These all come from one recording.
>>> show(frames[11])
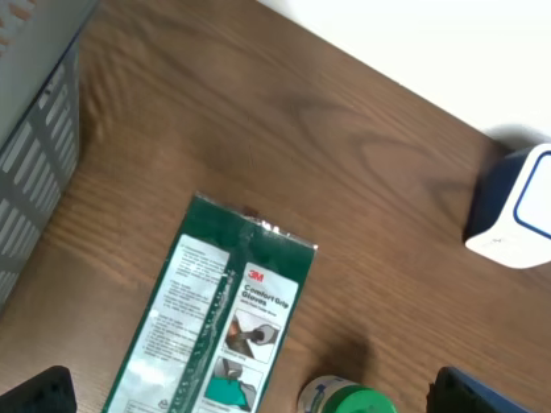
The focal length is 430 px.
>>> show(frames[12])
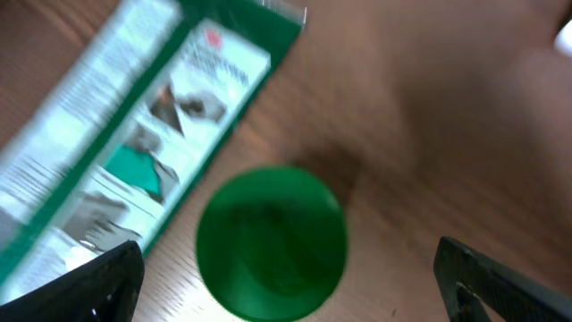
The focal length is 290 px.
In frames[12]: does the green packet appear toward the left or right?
left
